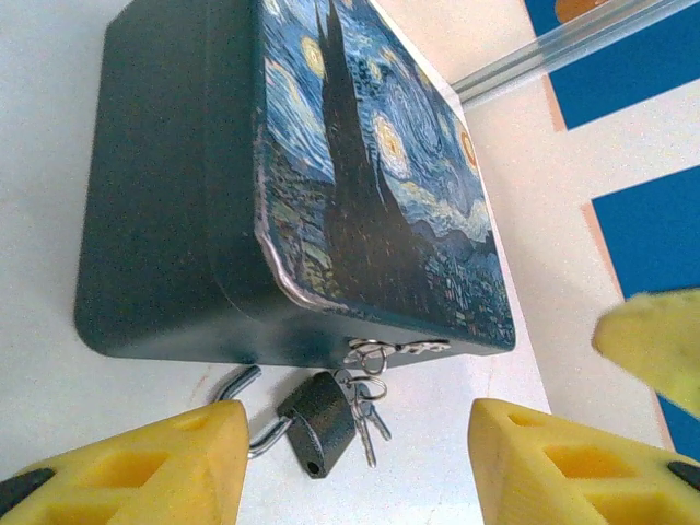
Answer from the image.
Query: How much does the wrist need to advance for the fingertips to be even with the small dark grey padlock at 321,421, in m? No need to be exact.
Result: 0.05m
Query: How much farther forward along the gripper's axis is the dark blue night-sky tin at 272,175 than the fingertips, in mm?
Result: 14mm
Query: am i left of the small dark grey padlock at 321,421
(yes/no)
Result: No
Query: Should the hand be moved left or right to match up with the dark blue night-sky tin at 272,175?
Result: Left
